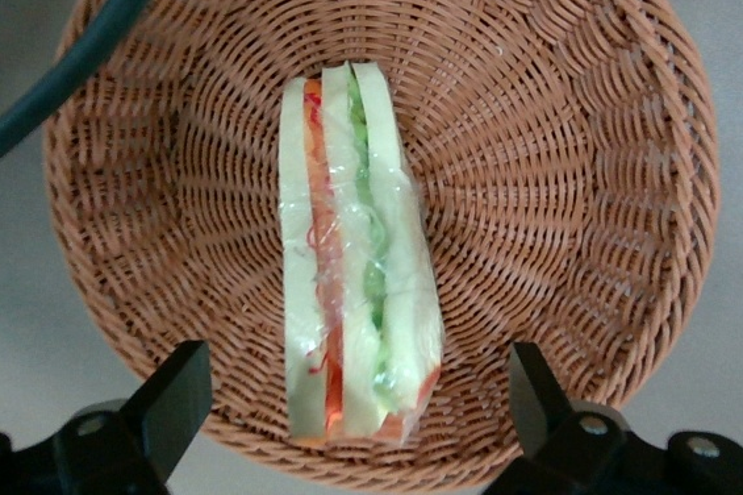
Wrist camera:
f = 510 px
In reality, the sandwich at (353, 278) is 0.054 metres wide.
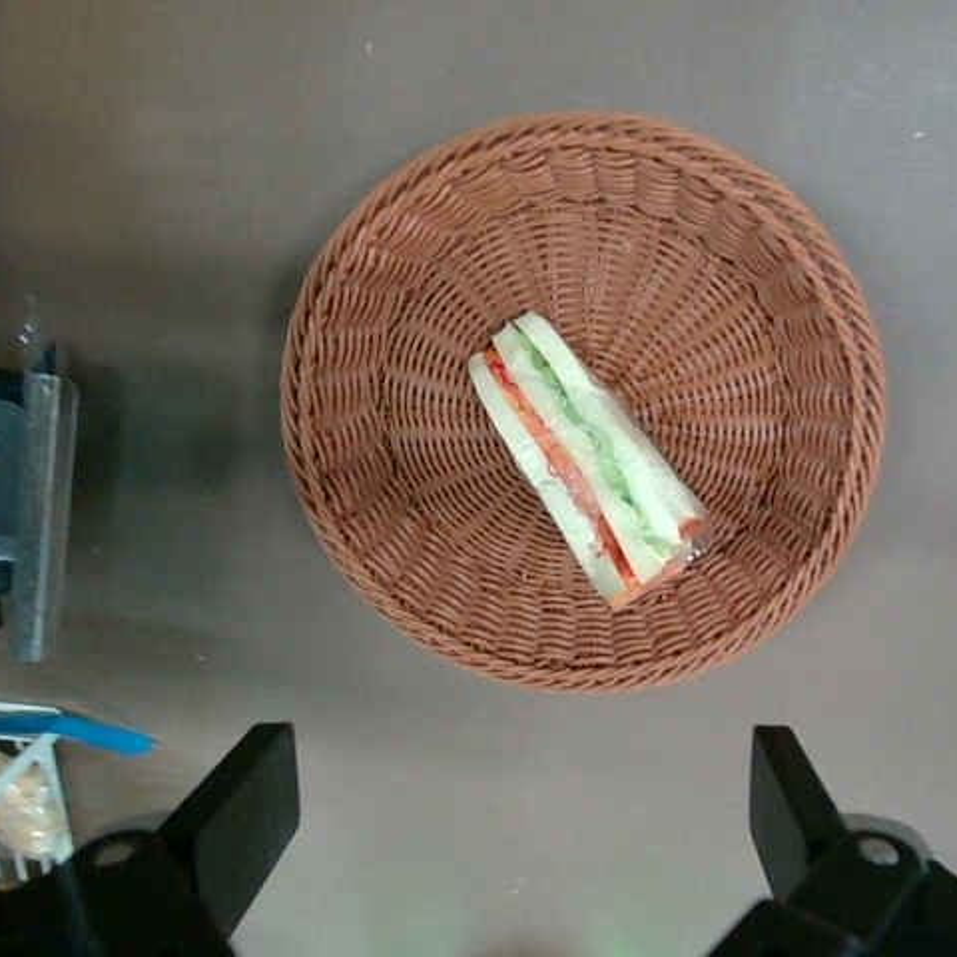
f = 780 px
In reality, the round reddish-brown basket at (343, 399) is 0.291 metres wide.
